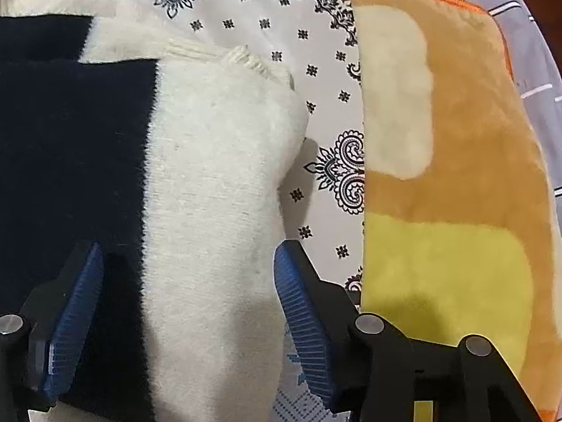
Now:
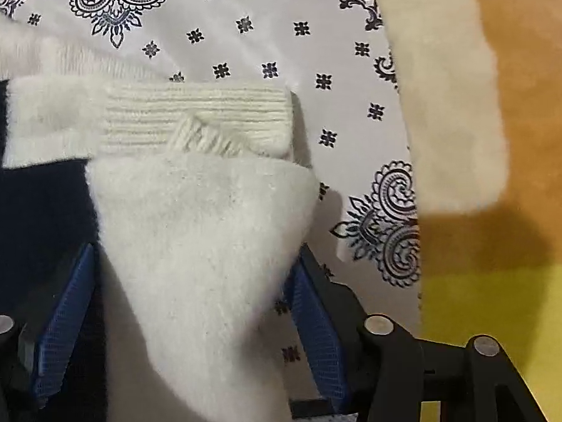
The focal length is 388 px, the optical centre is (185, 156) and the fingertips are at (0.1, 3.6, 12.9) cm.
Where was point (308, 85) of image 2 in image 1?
[301, 71]
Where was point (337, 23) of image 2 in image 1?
[327, 36]
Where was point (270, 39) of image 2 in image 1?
[280, 37]
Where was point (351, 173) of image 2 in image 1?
[322, 132]
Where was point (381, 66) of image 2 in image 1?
[351, 69]
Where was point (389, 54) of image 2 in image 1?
[358, 63]
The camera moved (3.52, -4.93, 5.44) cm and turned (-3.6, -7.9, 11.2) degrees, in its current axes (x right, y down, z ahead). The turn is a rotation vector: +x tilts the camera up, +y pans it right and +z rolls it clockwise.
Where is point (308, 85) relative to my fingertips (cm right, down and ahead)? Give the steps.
In image 1: (301, 71)
Lens distortion: small
Corrected for the turn = (301, 71) rotated by (3.6, 7.9, -11.2) degrees = (342, 12)
Disparity in y = 12 − 85 = -73 px
Pixels from centre = 12 − 156 = -144 px
Depth = (focal length × move down − pixels from centre × move ahead) / disparity = (388 × (-4.93) − (-144) × 5.44) / (-73) = (-1912.84 − (-783.36)) / (-73) = -1129.48 / (-73) = 15.5 cm
Right of the camera ≈ 5.2 cm
Down from the camera ≈ -3.0 cm
Offset = (right, down, depth) − fingertips = (5.2, -3.0, 15.5) − (0.1, 3.6, 12.9) = (5.1, -6.6, 2.6) cm
Is that point where the fingertips would close? no
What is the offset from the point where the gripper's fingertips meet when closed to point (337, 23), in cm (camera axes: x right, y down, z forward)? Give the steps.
In image 1: (327, 36)
Lens distortion: too large to triangulate
Estimated depth ≈ 14.7 cm
Right of the camera ≈ 6.3 cm
Down from the camera ≈ -5.6 cm
Offset = (right, down, depth) − fingertips = (6.3, -5.6, 14.7) − (0.1, 3.6, 12.9) = (6.2, -9.2, 1.8) cm
Is that point where the fingertips would close? no
